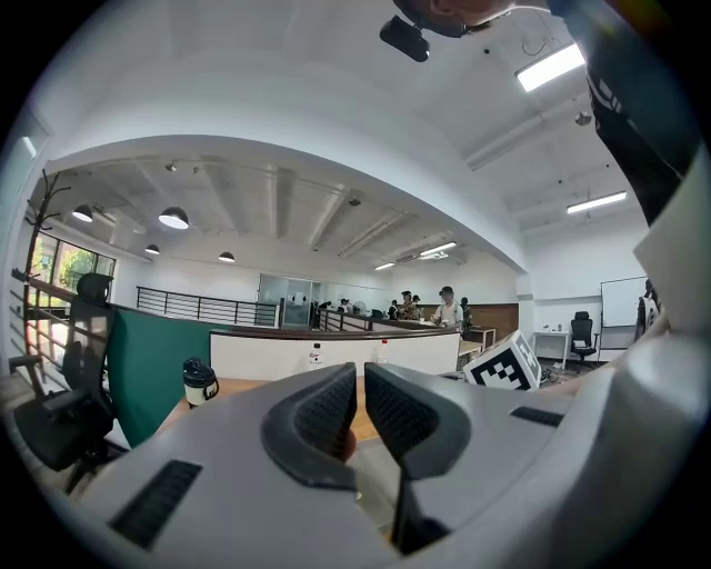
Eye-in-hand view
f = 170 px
what is distance of the point at (x=297, y=197) to the camera
Report lengths in metres. Tell me briefly.
Answer:
Its depth is about 3.63 meters.
what is distance of the point at (x=406, y=179) to the camera
Report lengths in metres. Tell me briefly.
Answer:
Its depth is about 1.31 meters.
what is distance of the point at (x=410, y=142) to the camera
Report lengths in metres. Tell me briefly.
Answer:
Its depth is about 1.45 meters.
what is distance of the point at (x=403, y=243) to the camera
Report lengths in metres. Tell me briefly.
Answer:
Its depth is about 5.14 meters.
what is distance of the point at (x=226, y=277) to the camera
Report lengths in metres. Tell me briefly.
Answer:
Its depth is about 4.78 meters.
what is distance of the point at (x=310, y=267) to the camera
Report lengths in metres. Tell me briefly.
Answer:
Its depth is about 5.69 meters.
